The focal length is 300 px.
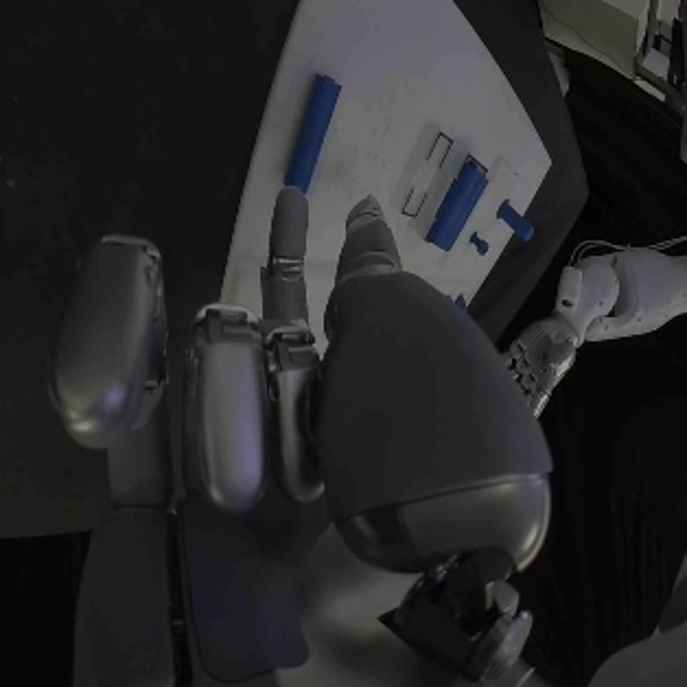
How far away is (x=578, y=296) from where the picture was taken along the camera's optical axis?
0.411m

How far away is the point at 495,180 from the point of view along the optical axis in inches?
10.37

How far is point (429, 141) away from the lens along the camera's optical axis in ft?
0.646

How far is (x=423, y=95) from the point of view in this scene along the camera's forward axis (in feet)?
0.551

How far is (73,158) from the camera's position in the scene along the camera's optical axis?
88 mm

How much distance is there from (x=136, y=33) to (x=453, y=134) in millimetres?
222

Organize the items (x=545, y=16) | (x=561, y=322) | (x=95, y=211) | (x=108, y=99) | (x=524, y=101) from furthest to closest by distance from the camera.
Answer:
(x=545, y=16) > (x=561, y=322) > (x=524, y=101) > (x=95, y=211) > (x=108, y=99)

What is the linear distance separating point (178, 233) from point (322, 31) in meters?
0.116

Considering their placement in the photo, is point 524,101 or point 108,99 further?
point 524,101

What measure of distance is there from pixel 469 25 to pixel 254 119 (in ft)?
0.539

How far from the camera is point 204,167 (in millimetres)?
128

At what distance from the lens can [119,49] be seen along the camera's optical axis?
73mm

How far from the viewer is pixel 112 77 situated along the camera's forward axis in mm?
79

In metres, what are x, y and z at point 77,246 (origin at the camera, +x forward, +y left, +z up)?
(0.113, 0.140, 0.036)

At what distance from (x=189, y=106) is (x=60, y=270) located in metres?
0.102

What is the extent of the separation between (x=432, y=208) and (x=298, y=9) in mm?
159

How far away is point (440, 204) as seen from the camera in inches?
8.81

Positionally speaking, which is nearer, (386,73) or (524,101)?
(386,73)

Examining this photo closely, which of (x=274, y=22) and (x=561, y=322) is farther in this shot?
(x=561, y=322)

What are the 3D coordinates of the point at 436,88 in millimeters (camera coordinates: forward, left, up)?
(169, -68, 140)

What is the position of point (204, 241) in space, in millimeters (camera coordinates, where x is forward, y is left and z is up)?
(154, 80, 46)

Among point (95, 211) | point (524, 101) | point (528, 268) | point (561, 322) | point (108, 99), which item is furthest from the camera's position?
point (528, 268)

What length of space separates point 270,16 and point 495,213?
29.3cm
